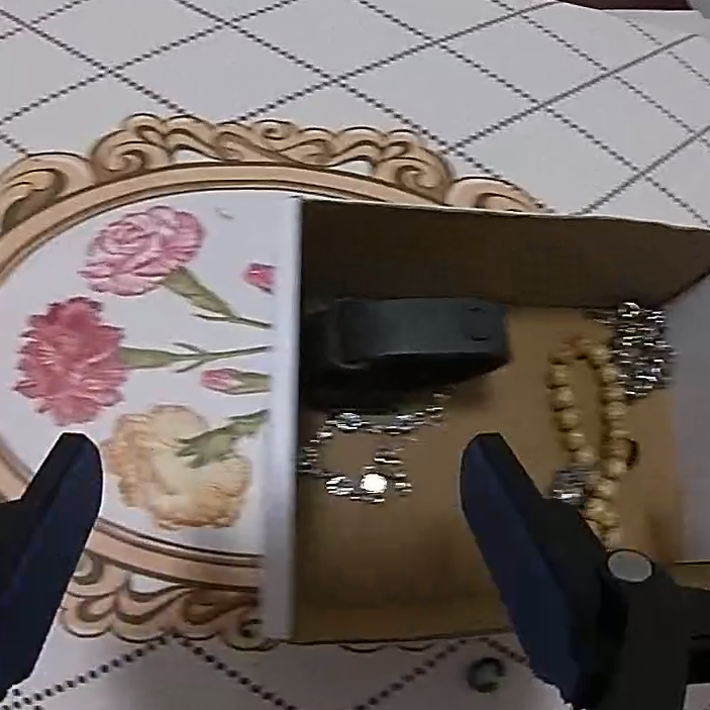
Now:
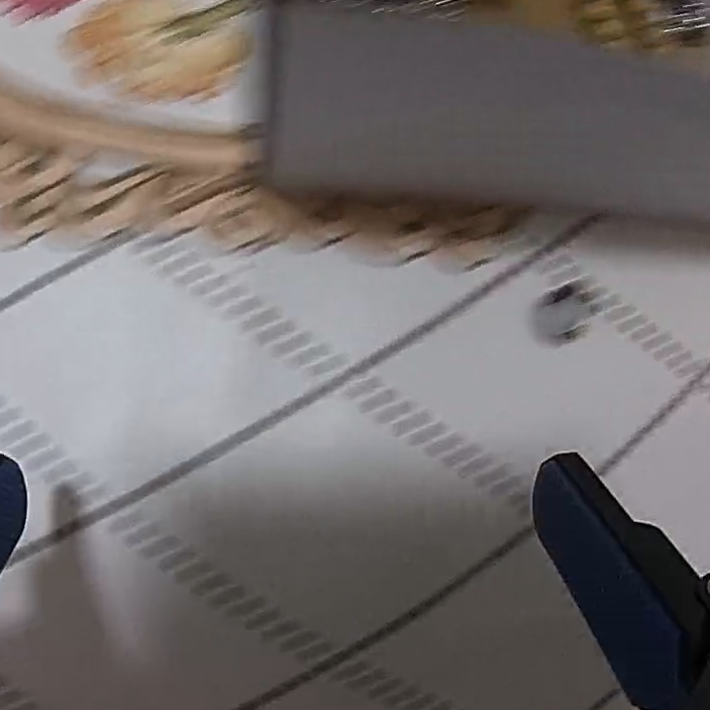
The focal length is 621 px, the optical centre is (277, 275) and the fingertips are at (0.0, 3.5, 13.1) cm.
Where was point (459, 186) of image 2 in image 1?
[415, 632]
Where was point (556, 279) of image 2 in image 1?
[482, 652]
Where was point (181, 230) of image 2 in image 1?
[202, 638]
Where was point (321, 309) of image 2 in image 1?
[309, 686]
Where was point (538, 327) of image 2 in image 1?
[470, 682]
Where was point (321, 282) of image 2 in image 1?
[310, 667]
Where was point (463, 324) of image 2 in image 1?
[411, 688]
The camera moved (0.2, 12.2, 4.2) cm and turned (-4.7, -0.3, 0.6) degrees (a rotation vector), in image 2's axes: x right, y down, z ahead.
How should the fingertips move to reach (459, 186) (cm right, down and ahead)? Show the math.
In image 1: (415, 632)
Lens distortion: too large to triangulate
Estimated depth ≈ 15.4 cm
Right of the camera ≈ 4.7 cm
Down from the camera ≈ -2.3 cm
From the fingertips = (right, down, depth) − fingertips = (4.7, -2.3, 15.4) − (0.0, 3.5, 13.1) = (4.7, -5.8, 2.3) cm
Would closing now pinch that exact spot? no
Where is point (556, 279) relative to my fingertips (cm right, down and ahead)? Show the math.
In image 1: (482, 652)
Lens distortion: too large to triangulate
Estimated depth ≈ 15.8 cm
Right of the camera ≈ 7.7 cm
Down from the camera ≈ 0.1 cm
From the fingertips = (right, down, depth) − fingertips = (7.7, 0.1, 15.8) − (0.0, 3.5, 13.1) = (7.7, -3.4, 2.7) cm
Would closing now pinch that exact spot? no
